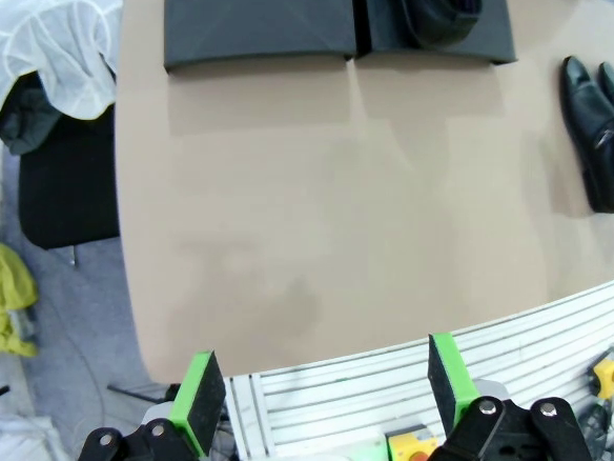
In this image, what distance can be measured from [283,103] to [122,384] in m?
1.250

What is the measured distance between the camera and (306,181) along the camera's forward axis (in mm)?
443

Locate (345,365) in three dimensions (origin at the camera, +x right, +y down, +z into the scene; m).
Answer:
(0.060, 0.214, 0.577)

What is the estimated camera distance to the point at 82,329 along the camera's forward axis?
122.1 cm

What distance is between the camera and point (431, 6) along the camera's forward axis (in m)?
0.329

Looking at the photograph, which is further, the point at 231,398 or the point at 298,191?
the point at 231,398

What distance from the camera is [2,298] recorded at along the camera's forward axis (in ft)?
3.445

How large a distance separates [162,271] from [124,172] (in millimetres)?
126

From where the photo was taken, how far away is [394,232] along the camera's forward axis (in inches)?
17.83

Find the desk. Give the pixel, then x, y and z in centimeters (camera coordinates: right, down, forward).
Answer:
(295, 228), at (-1.3, -0.2, 43.8)

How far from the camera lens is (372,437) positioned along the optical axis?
0.571 meters

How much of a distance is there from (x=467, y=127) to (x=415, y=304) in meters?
0.247

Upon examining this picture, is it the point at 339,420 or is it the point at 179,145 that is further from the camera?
the point at 339,420

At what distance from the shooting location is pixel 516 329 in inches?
24.27

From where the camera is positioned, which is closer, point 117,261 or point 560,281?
point 560,281

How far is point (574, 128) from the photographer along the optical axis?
48.7 centimetres

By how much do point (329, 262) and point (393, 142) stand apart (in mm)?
169

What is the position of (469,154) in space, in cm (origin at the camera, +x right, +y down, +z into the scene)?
(21.6, -10.4, 47.3)
